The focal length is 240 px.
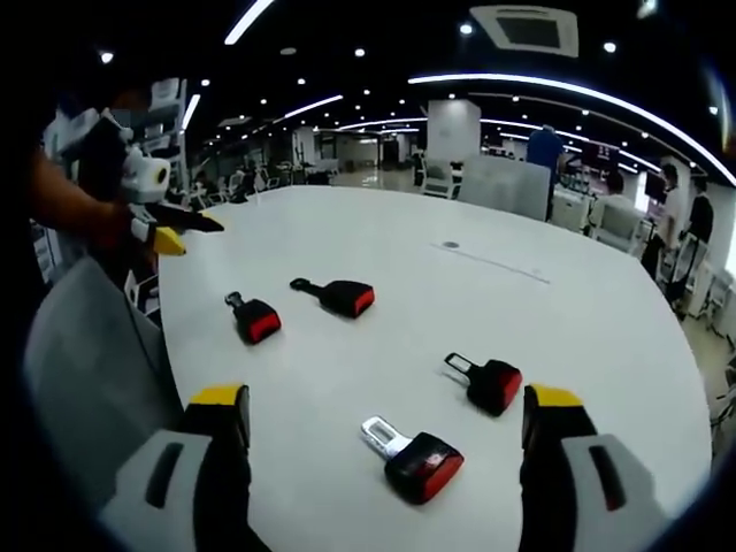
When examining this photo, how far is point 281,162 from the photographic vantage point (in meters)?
5.39

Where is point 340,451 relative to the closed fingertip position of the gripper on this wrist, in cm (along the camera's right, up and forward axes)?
(-3.4, -8.2, 4.4)

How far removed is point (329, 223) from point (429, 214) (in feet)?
1.17

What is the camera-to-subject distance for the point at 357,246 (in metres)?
0.56

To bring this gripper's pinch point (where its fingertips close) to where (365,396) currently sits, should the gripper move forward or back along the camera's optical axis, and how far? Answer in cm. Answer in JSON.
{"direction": "forward", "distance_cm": 9.7}

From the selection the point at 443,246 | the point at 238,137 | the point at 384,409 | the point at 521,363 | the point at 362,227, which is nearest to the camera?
the point at 384,409

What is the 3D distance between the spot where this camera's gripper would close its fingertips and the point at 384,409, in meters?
0.10

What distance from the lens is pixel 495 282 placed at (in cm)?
41.5

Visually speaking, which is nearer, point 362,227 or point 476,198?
point 362,227

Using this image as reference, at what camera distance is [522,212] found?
3.114 feet

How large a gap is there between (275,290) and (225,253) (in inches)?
11.35

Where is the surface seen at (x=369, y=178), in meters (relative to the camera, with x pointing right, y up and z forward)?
(-0.178, 2.607, 5.717)

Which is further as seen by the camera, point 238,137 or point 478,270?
point 238,137

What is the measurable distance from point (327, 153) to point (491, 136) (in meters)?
4.53

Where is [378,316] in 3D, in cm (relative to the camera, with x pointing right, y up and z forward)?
(0.3, -4.7, 33.4)

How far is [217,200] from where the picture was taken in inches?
161.10

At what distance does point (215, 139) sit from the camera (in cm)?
456.4

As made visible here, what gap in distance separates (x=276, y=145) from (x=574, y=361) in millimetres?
7425

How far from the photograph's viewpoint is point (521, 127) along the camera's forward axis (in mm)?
4459

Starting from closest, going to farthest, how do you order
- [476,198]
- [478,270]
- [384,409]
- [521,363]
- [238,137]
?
[384,409] < [521,363] < [478,270] < [476,198] < [238,137]

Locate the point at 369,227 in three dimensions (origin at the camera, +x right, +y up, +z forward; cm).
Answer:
(-2.1, 16.2, 69.5)

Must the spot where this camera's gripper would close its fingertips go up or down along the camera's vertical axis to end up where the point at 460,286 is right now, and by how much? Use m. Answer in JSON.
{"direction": "up", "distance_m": 0.054}

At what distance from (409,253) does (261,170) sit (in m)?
5.84

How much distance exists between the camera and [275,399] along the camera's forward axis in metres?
0.21

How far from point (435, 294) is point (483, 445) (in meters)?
0.25

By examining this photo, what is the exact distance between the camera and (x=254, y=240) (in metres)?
0.62
